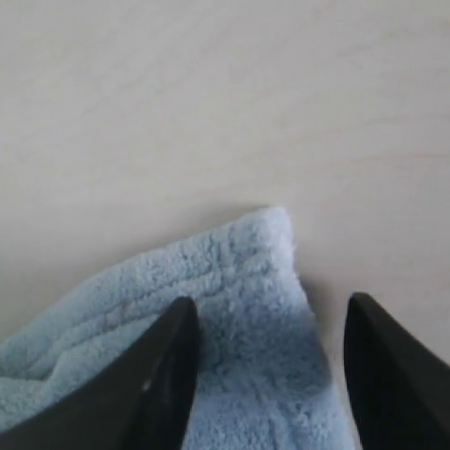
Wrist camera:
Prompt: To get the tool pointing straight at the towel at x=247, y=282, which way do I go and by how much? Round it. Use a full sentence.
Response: The gripper is lined up with the towel at x=247, y=282 once it moves 1 centimeter left and 1 centimeter up.

